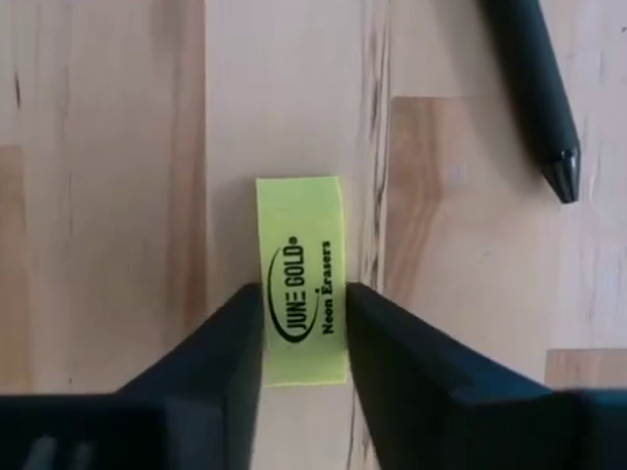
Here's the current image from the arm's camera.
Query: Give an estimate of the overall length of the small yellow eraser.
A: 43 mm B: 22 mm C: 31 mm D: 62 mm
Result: A
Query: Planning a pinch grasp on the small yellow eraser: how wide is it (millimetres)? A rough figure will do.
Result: 17 mm
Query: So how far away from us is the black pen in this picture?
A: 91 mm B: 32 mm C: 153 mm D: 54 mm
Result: A
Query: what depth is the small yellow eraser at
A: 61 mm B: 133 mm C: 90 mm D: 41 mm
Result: C
